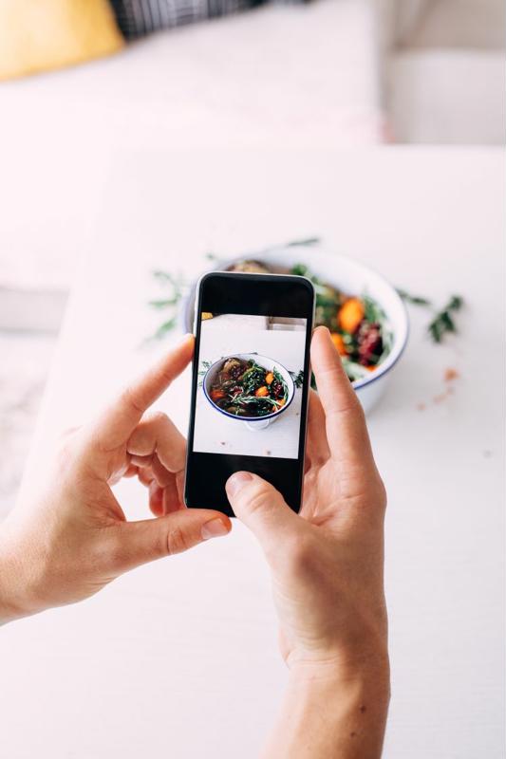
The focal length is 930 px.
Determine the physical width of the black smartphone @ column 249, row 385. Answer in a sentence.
Edge to edge, the black smartphone @ column 249, row 385 spans 2.4 inches.
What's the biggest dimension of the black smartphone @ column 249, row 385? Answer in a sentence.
Tip to tip, the black smartphone @ column 249, row 385 measures about 5.1 inches.
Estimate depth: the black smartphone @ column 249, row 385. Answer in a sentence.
Along the camera's viewing axis, the black smartphone @ column 249, row 385 is 19.7 inches out.
